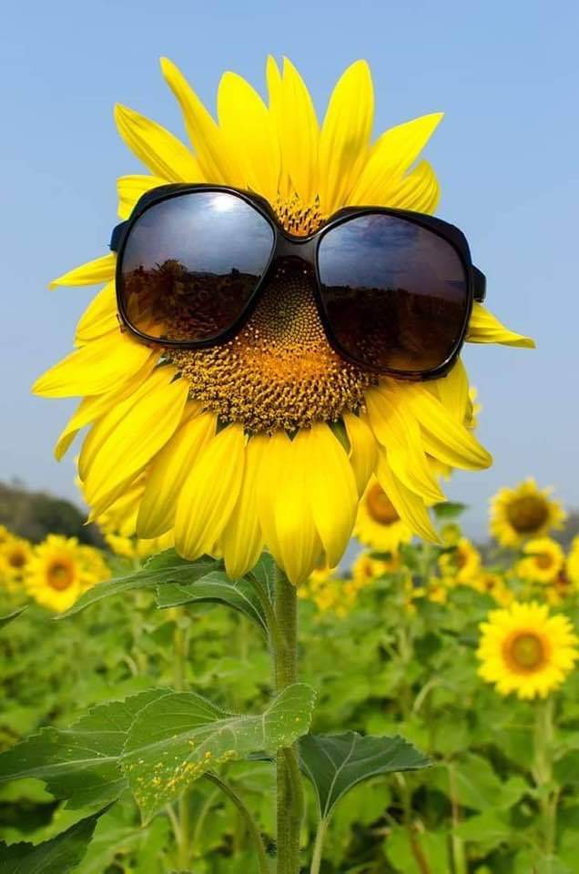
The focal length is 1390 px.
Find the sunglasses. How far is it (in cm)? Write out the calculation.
Location: (345, 263)
Edges: (110, 247), (482, 299)
Size in the image = √((482 − 110)² + (299 − 247)²) = 376 px
Actual size ≈ 14.5 cm
Distance = focal length × actual size / size in the image = 1390 × 14.5 / 376 = 53.6 cm
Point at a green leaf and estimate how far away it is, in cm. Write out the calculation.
Location: (203, 739)
Edges: (123, 768), (314, 697)
Size in the image = √((314 − 123)² + (768 − 697)²) = 204 px
Actual size ≈ 7.0 cm
Distance = focal length × actual size / size in the image = 1390 × 7.0 / 204 = 47.7 cm
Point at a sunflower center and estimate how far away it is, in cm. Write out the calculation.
Location: (276, 365)
Edges: (185, 378), (370, 374)
Size in the image = √((370 − 185)² + (378 − 374)²) = 185 px
Actual size ≈ 7.3 cm
Distance = focal length × actual size / size in the image = 1390 × 7.3 / 185 = 54.8 cm
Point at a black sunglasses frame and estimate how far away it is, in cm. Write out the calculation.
Location: (309, 259)
Edges: (110, 243), (484, 292)
Size in the image = √((484 − 110)² + (292 − 243)²) = 377 px
Actual size ≈ 14.5 cm
Distance = focal length × actual size / size in the image = 1390 × 14.5 / 377 = 53.5 cm
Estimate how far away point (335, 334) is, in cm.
53.5
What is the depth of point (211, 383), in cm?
54.7
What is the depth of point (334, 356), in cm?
54.7
